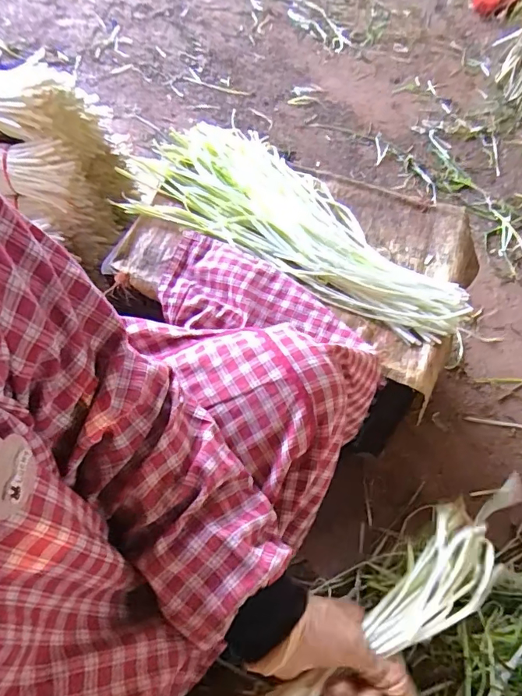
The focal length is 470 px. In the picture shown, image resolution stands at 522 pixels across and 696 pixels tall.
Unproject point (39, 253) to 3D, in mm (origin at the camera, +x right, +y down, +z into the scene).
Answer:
(-131, -56, 291)

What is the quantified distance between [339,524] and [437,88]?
1.373m

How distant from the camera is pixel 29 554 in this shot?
27.6cm

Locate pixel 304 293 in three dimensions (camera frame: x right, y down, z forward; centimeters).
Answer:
(5.9, -7.2, 62.4)

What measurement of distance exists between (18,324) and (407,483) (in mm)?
700

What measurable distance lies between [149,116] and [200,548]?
1207mm

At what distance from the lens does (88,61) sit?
1.390 metres

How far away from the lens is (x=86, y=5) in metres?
1.524

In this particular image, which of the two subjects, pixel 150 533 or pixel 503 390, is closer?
pixel 150 533

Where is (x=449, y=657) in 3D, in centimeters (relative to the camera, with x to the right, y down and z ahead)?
(22.7, 37.2, 55.0)

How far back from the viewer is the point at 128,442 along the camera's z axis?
1.163ft

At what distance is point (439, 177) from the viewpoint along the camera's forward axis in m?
1.218

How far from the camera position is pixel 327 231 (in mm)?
676

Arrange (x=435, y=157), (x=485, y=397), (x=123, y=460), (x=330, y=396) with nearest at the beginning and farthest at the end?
(x=123, y=460), (x=330, y=396), (x=485, y=397), (x=435, y=157)

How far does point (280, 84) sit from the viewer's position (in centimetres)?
138.4

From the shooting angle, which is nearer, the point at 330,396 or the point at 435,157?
the point at 330,396

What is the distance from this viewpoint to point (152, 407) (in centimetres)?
37.0

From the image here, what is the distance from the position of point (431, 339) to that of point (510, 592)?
427mm

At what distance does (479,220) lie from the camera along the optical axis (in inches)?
44.47

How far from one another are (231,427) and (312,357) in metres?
0.095

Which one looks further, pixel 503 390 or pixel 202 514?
pixel 503 390

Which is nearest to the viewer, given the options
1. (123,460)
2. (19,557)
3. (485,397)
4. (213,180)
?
(19,557)

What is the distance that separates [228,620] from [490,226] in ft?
3.635
